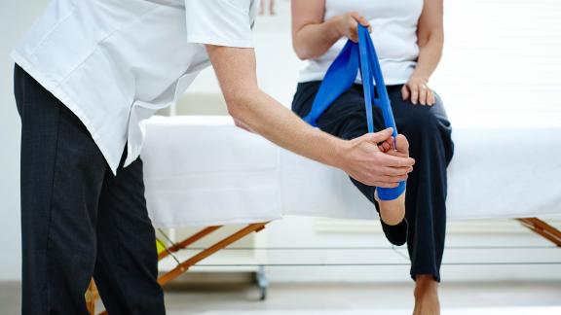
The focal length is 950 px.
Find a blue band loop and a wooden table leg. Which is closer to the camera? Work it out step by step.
Blue band loop: at (347, 80), depth ≈ 241.4 cm
Wooden table leg: at (209, 252), depth ≈ 267.7 cm
Comparison: 241.4 < 267.7
Closer to the camera: blue band loop
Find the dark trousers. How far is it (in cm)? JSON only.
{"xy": [421, 149], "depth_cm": 231.4}
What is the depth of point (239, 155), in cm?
250.6
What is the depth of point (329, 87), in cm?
244.0
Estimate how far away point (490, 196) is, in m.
2.555
